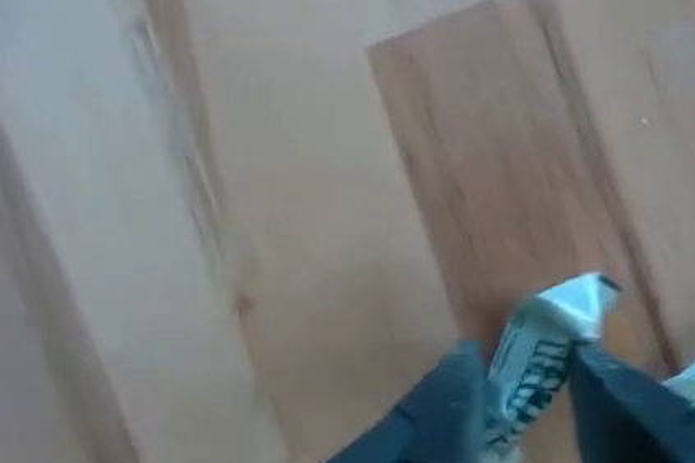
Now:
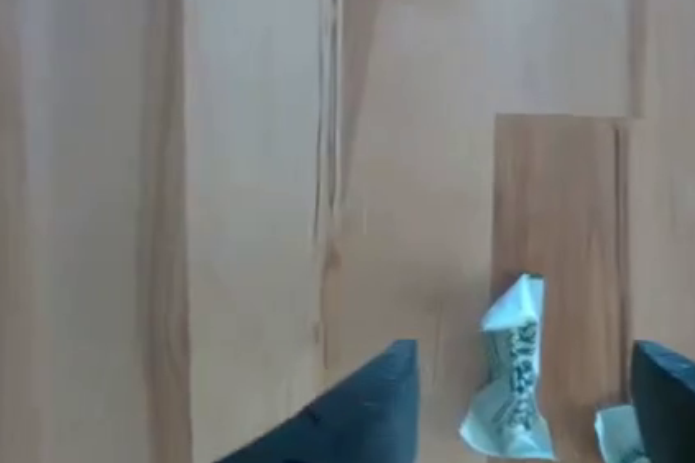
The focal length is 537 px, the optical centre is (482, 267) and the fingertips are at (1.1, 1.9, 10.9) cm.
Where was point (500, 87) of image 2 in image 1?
[360, 13]
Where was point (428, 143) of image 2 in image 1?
[298, 119]
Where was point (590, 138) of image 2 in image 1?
[499, 26]
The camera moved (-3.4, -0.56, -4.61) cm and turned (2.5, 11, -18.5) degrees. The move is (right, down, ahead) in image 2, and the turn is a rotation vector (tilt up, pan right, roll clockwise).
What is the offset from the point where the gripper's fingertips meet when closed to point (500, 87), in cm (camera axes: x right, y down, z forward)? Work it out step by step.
Same point in image 1: (360, 13)
Lens distortion: small
Corrected for the turn = (360, 13) rotated by (-2.5, -11, 18.5) degrees = (339, -13)
Parallax in x = 339 − 500 = -161 px
Pixels from centre = 339 − 482 = -143 px
Depth = (focal length × move right − pixels from centre × move ahead) / parallax = (537 × (-3.4) − (-143) × (-4.61)) / (-161) = (-1825.8 − 659.23) / (-161) = -2485.03 / (-161) = 15.4 cm
Right of the camera = (x − centre x) × depth / focal length = (500 − 482) × 15.4 / 537 = 0.5 cm
Down from the camera = (y − centre y) × depth / focal length = (87 − 267) × 15.4 / 537 = -5.2 cm
Offset = (right, down, depth) − fingertips = (0.5, -5.2, 15.4) − (1.1, 1.9, 10.9) = (-0.6, -7.1, 4.5) cm
Would the fingertips close on that exact spot? no
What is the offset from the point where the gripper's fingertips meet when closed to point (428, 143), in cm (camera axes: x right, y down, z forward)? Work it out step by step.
Same point in image 1: (298, 119)
Lens distortion: small
Corrected for the turn = (298, 119) rotated by (-2.5, -11, 18.5) degrees = (238, 62)
Parallax in x = 238 − 428 = -190 px
Pixels from centre = 238 − 482 = -244 px
Depth = (focal length × move right − pixels from centre × move ahead) / parallax = (537 × (-3.4) − (-244) × (-4.61)) / (-190) = (-1825.8 − 1124.84) / (-190) = -2950.64 / (-190) = 15.5 cm
Right of the camera = (x − centre x) × depth / focal length = (428 − 482) × 15.5 / 537 = -1.6 cm
Down from the camera = (y − centre y) × depth / focal length = (143 − 267) × 15.5 / 537 = -3.6 cm
Offset = (right, down, depth) − fingertips = (-1.6, -3.6, 15.5) − (1.1, 1.9, 10.9) = (-2.7, -5.5, 4.6) cm
Would the fingertips close on that exact spot? no
